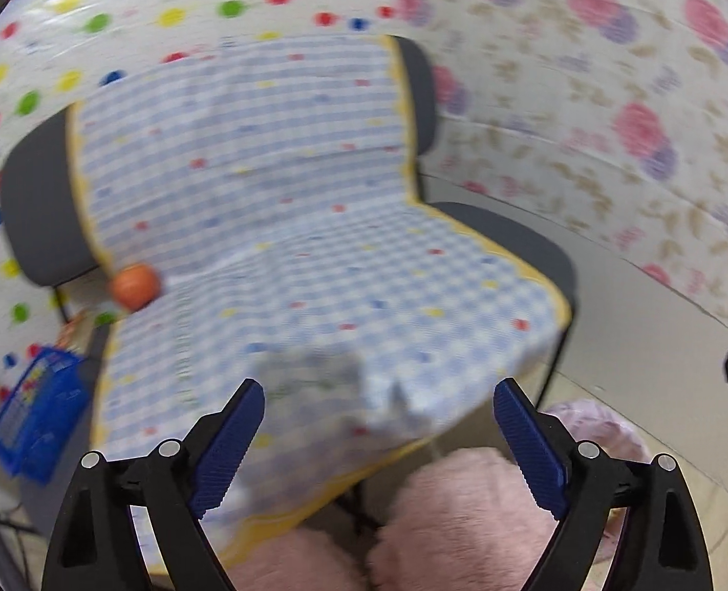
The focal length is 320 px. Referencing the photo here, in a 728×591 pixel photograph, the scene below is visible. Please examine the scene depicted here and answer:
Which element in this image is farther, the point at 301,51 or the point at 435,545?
the point at 301,51

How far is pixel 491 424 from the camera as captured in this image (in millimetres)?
690

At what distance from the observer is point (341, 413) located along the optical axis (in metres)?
0.238

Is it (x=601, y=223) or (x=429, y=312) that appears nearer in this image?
(x=429, y=312)

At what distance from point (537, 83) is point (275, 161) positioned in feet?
1.807

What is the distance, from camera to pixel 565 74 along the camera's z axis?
0.416m

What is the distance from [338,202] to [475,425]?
598 mm

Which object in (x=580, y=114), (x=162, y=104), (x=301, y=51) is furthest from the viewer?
(x=580, y=114)

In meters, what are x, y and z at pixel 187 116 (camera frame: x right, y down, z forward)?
(-0.256, -0.256, 0.349)

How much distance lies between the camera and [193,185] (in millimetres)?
395

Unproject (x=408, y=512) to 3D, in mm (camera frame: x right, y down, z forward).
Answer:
(33, 173, 207)

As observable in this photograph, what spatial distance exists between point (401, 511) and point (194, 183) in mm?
476

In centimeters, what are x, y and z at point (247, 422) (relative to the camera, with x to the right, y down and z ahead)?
(-4.0, 4.3, 9.6)

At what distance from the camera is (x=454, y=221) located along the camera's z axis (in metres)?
0.503

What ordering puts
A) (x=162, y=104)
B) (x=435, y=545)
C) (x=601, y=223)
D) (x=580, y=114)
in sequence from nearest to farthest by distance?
(x=435, y=545) < (x=162, y=104) < (x=580, y=114) < (x=601, y=223)

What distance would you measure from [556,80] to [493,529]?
0.727 m

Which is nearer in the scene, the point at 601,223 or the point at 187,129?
the point at 187,129

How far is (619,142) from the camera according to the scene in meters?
0.402

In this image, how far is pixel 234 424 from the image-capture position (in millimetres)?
86

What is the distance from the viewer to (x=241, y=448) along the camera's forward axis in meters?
0.088

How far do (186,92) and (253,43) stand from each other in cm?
14.7

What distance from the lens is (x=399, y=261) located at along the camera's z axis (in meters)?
0.422
